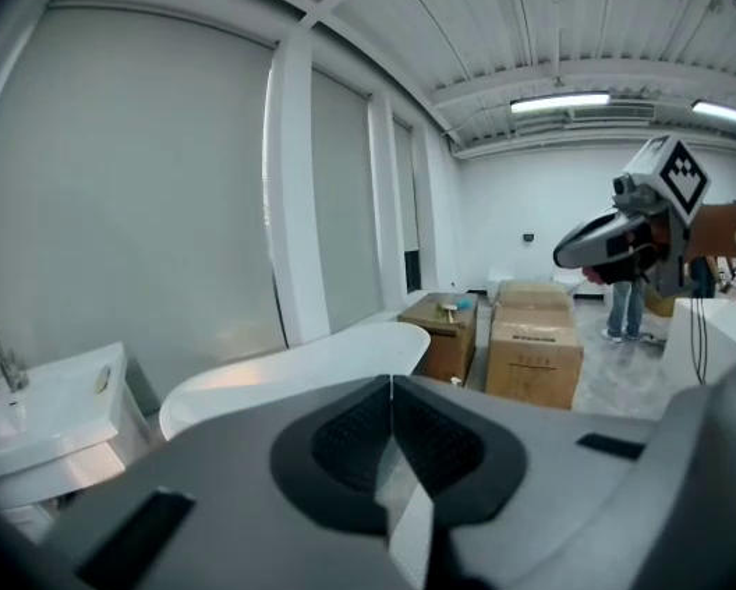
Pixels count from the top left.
- what is distance between pixel (474,267) and pixel (469,332)
I need it in feet. Write numbers in words.
- nine feet
- Answer this for the image: pixel (428,190) closer to the camera than pixel (590,272)?
- no
- Measured from the camera, is pixel (512,191) farther than pixel (430,205)?
- yes
- Depth-wise, which is further back, pixel (474,267) or pixel (350,346)?
- pixel (474,267)
